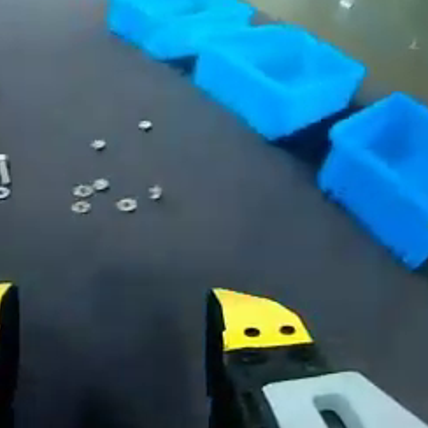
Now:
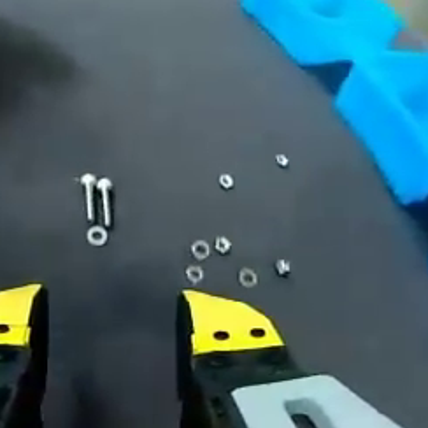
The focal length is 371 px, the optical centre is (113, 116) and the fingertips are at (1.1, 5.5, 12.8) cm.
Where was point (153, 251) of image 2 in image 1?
[46, 198]
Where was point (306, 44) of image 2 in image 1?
[166, 43]
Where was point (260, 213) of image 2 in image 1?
[132, 162]
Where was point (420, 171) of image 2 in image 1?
[279, 112]
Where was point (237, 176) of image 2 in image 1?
[110, 141]
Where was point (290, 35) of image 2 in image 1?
[151, 39]
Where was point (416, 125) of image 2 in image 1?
[269, 80]
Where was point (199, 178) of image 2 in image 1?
[79, 146]
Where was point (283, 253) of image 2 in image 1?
[155, 183]
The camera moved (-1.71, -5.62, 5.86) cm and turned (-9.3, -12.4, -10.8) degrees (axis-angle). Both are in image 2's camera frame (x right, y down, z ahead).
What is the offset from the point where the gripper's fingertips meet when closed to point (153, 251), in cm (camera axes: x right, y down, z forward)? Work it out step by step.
Match in image 1: (46, 198)
Lens distortion: small
Without the rotation = (46, 198) rotated by (9.3, 12.4, 10.8) degrees = (119, 130)
Parallax in y = 130 − 251 = -121 px
Pixels from centre = 130 − 116 = 14 px
Depth = (focal length × move down − pixels from centre × move ahead) / parallax = (371 × (-5.62) − 14 × 5.86) / (-121) = (-2085.02 − 82.04) / (-121) = -2167.06 / (-121) = 17.9 cm
Right of the camera ≈ 2.0 cm
Down from the camera ≈ 6.9 cm
Offset = (right, down, depth) − fingertips = (2.0, 6.9, 17.9) − (1.1, 5.5, 12.8) = (0.9, 1.4, 5.1) cm
If I closed now, would that point be between the fingertips? no
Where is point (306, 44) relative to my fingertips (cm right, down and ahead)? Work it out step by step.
Match in image 1: (166, 43)
Lens distortion: too large to triangulate
Depth by eye ≈ 28.7 cm
Right of the camera ≈ 16.7 cm
Down from the camera ≈ -6.2 cm
Offset = (right, down, depth) − fingertips = (16.7, -6.2, 28.7) − (1.1, 5.5, 12.8) = (15.6, -11.7, 15.9) cm
If I closed now, would that point be between the fingertips? no
